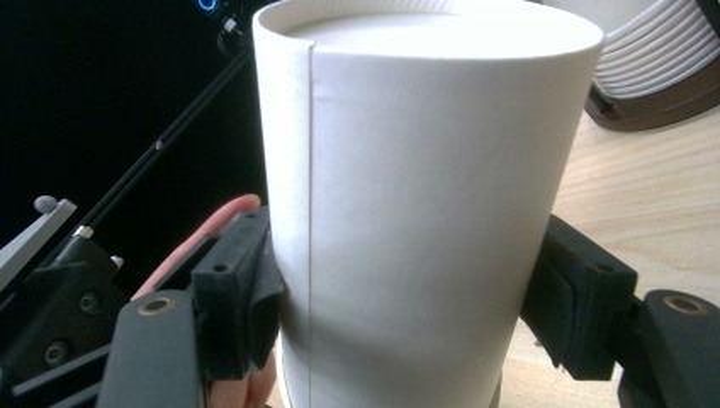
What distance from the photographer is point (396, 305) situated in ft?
0.206

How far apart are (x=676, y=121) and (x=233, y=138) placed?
1.322 m

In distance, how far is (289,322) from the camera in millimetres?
75

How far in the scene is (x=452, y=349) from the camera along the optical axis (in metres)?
0.069

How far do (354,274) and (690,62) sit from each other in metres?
0.242

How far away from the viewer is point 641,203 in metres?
0.192

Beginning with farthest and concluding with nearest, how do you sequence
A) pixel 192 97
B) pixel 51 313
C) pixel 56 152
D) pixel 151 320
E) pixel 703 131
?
pixel 192 97, pixel 56 152, pixel 703 131, pixel 51 313, pixel 151 320

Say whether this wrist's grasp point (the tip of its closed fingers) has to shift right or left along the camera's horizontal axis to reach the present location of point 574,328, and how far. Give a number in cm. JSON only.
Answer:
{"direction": "right", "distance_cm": 3.3}

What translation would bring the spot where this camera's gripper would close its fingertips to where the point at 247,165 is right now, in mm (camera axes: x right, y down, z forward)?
(-421, -155, 1252)

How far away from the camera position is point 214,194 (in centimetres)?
130.9

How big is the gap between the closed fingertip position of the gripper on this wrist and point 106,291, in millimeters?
126

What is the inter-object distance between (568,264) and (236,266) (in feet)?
0.211

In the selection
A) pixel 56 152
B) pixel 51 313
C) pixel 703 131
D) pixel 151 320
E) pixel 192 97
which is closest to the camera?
pixel 151 320

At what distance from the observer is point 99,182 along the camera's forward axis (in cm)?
116.5

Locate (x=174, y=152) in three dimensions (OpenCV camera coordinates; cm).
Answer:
(-63.0, -18.2, 125.5)

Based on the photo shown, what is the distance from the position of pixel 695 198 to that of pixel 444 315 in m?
0.180

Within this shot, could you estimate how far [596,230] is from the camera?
0.666 ft

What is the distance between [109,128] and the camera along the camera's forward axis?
1.185 metres

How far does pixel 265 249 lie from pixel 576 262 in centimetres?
6.3

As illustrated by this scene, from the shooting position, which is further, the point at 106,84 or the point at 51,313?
the point at 106,84

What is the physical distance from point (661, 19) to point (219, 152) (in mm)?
1312

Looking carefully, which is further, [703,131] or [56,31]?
[56,31]

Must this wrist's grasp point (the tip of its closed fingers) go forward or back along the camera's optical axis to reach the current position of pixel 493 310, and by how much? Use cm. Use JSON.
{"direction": "back", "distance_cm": 4.4}

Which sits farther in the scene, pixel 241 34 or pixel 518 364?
pixel 241 34

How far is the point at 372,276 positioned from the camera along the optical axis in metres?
0.061

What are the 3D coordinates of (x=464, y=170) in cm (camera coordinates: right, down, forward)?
(1.5, -0.5, 5.2)

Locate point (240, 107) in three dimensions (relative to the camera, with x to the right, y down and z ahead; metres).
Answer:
(-0.437, -0.361, 1.362)
